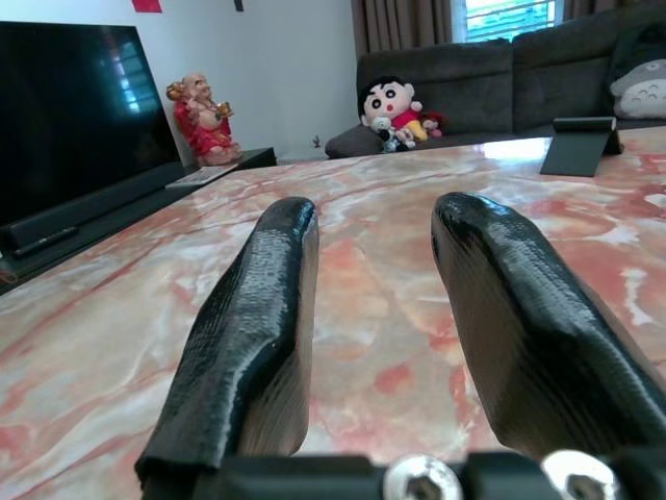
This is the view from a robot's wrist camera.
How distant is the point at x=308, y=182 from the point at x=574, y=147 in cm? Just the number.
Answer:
34.2
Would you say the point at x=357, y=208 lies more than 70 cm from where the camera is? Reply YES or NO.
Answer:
NO
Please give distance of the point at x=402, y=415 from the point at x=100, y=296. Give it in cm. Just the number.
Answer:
31.7
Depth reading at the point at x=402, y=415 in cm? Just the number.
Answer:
20.0
